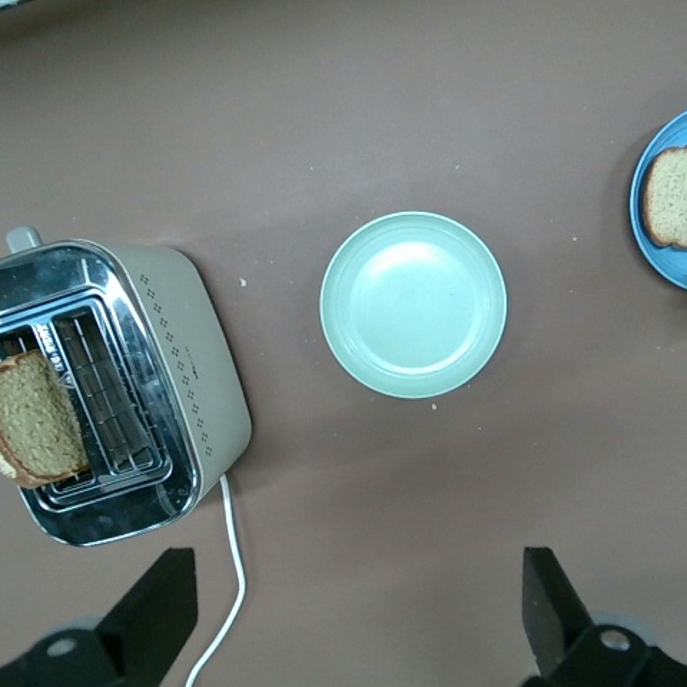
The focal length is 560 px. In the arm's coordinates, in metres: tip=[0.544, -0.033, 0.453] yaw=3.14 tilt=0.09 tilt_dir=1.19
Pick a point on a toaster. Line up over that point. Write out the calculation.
Toaster: pixel (120, 318)
Where the gripper would land: (401, 335)
Gap right in the image ≈ -0.217 m
Gap up in the image ≈ 0.045 m
Image right, in the arm's axes = (cos(yaw), sin(yaw)) = (cos(3.14), sin(3.14)) = (-1.000, 0.002)
Image up, in the arm's axes = (-sin(yaw), cos(yaw)) = (-0.002, -1.000)
Move = gap right * image right + gap up * image up = -0.217 * (-1.000, 0.002) + 0.045 * (-0.002, -1.000) = (0.217, -0.045) m
Goal = tip + move = (0.544, -0.033) + (0.217, -0.045) = (0.761, -0.078) m
Distance to move = sqrt(0.217^2 + (-0.045)^2) = 0.222 m
Lined up before moving (within 0.02 m)? 0.222 >= 0.02, so no
